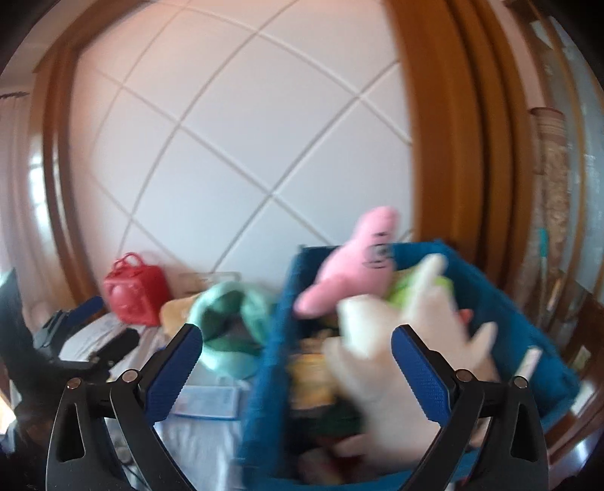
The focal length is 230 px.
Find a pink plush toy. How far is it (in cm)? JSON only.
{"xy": [361, 266], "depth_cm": 34.4}
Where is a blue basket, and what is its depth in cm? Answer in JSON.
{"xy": [273, 386], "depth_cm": 22.8}
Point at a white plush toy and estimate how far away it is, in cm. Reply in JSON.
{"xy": [397, 435], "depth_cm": 16.5}
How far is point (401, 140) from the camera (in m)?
0.61
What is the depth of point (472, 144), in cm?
45.4
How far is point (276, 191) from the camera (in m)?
0.71
